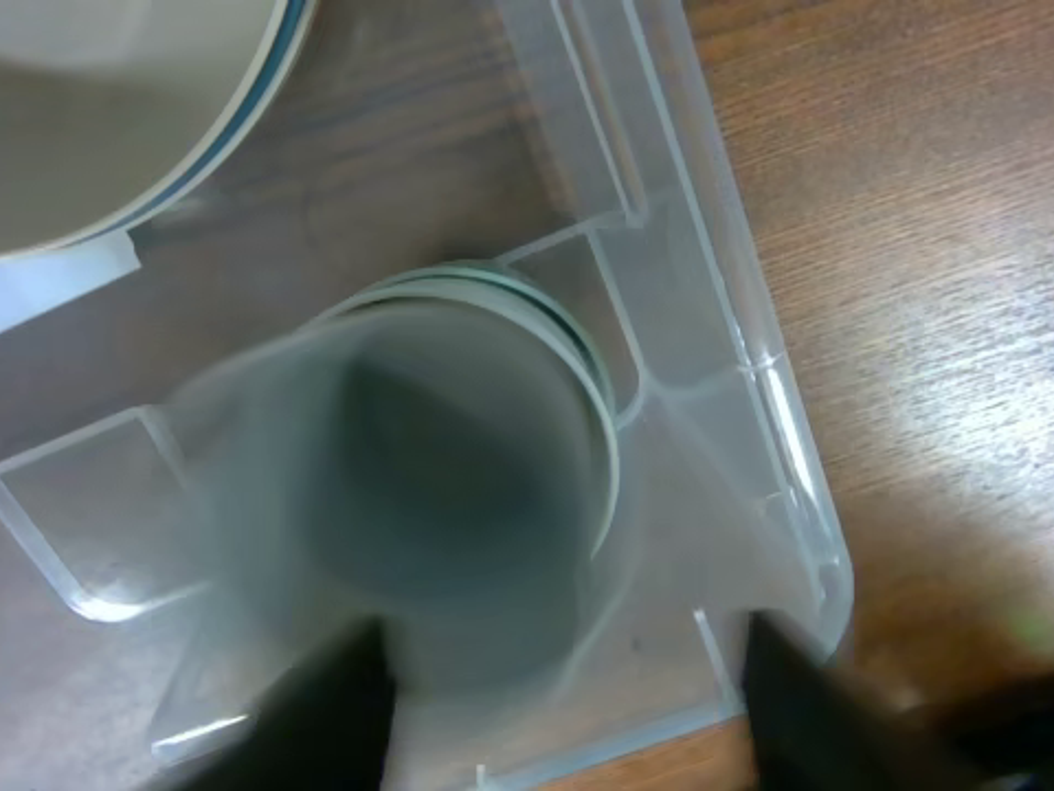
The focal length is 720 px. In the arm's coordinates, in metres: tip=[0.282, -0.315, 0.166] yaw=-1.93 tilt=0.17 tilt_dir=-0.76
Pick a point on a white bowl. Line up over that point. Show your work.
White bowl: pixel (58, 102)
Spot straight below the gripper: (541, 349)
Offset right in the image ≈ -0.139 m
Offset up in the image ≈ 0.079 m
Image right, in the arm's axes = (cos(yaw), sin(yaw)) = (cos(-1.93), sin(-1.93)) = (-0.352, -0.936)
Image up, in the arm's axes = (-sin(yaw), cos(yaw)) = (0.936, -0.352)
Move = offset right * image right + offset up * image up = -0.139 * (-0.352, -0.936) + 0.079 * (0.936, -0.352) = (0.123, 0.102) m
Goal = tip + move = (0.282, -0.315) + (0.123, 0.102) = (0.405, -0.213) m
Length of the move = sqrt(0.123^2 + 0.102^2) = 0.160 m
Lined up to begin with (within 0.02 m)? 0.160 >= 0.02, so no
